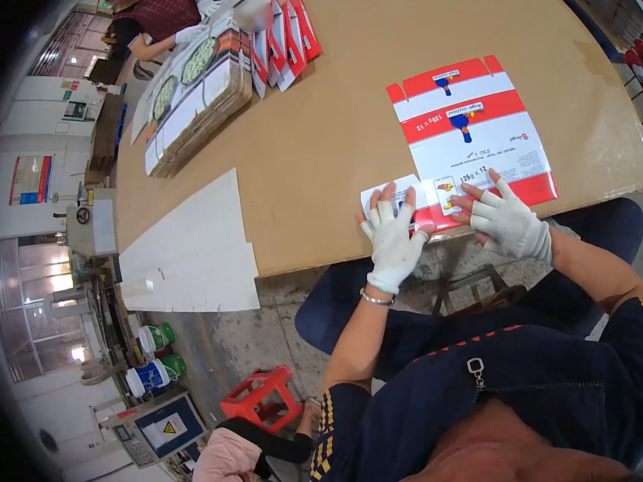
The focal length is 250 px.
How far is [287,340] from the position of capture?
1537 millimetres

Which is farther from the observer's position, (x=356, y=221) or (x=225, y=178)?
(x=225, y=178)

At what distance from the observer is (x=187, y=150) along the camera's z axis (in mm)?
671

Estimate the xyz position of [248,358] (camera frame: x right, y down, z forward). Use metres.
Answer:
(-0.619, 0.941, 1.793)

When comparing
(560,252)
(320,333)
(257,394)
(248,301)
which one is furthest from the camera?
(257,394)

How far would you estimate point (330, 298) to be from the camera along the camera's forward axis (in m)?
0.56

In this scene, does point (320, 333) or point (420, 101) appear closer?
point (420, 101)

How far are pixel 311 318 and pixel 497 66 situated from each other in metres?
0.64

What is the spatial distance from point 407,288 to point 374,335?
0.82 metres

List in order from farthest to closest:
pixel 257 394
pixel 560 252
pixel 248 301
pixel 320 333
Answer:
pixel 257 394
pixel 248 301
pixel 320 333
pixel 560 252

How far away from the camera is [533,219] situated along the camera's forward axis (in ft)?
0.86

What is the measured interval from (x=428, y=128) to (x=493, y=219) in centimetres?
19.4

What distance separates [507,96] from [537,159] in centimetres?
12.7

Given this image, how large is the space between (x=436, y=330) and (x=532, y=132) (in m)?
0.41

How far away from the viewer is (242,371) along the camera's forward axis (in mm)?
1871

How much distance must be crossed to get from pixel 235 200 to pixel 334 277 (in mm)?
329

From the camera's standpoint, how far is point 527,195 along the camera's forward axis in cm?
28.0

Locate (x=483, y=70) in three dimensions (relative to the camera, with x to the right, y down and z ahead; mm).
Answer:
(283, -320, 300)

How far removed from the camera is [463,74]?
318 mm

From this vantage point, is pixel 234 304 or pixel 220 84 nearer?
pixel 220 84

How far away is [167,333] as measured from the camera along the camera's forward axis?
99.73 inches

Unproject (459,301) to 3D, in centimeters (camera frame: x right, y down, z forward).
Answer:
(62.5, 28.0, 98.6)

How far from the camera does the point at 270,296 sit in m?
1.59
